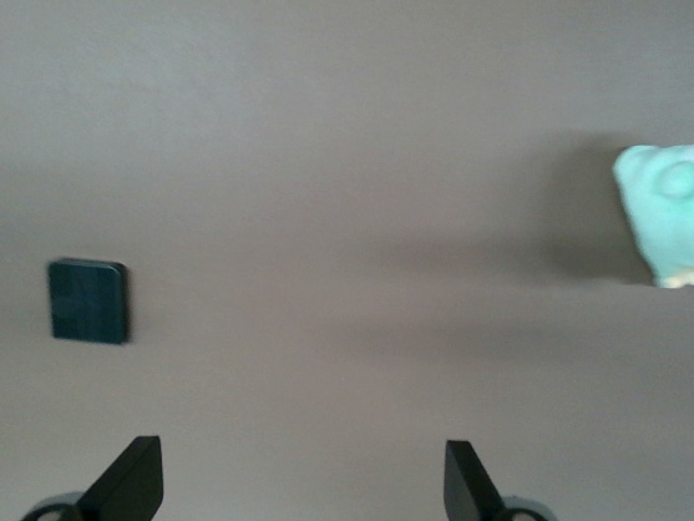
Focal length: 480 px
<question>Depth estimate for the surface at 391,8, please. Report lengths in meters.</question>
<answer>Approximately 0.417 meters.</answer>
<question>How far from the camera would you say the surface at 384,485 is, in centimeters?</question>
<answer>Approximately 52.1 centimeters.</answer>
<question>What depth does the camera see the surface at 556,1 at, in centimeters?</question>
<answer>Approximately 41.3 centimeters.</answer>
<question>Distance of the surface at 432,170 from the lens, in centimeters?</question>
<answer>Approximately 44.6 centimeters.</answer>
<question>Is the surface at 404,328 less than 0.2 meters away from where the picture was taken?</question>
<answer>Nope.</answer>
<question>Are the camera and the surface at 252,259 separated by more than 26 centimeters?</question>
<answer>Yep.</answer>
